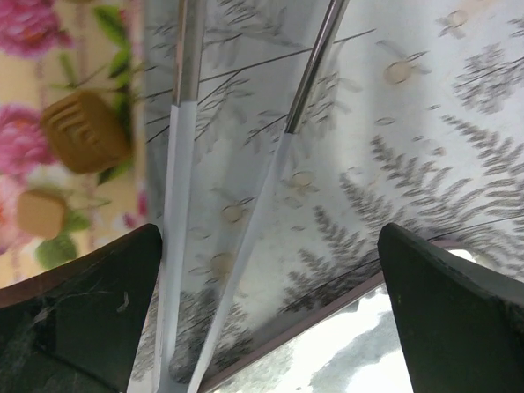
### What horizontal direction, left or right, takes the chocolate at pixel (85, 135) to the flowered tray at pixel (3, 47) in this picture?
left

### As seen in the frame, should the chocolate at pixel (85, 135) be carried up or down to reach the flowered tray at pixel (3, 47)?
up

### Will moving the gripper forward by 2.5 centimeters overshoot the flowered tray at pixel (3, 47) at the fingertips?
no

